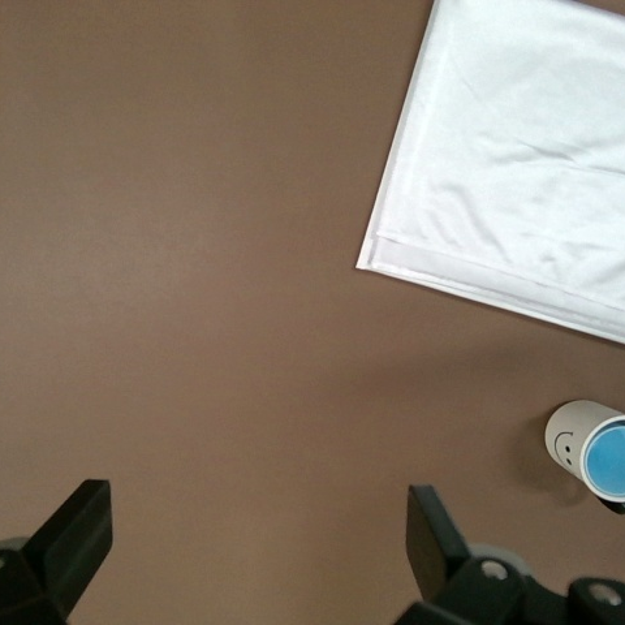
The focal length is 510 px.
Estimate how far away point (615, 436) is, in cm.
53.2
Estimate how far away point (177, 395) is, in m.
0.61
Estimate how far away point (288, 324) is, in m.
0.60
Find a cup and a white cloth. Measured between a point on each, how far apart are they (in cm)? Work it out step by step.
Cup: pixel (613, 449), depth ≈ 53.3 cm
White cloth: pixel (541, 195), depth ≈ 58.9 cm
Difference in the image plane ≈ 28.8 cm
Depth difference = 58.9 − 53.3 = 5.6 cm
Total distance = √(difference in the image plane² + depth difference²) = √(28.8² + 5.6²) = 29.3 cm
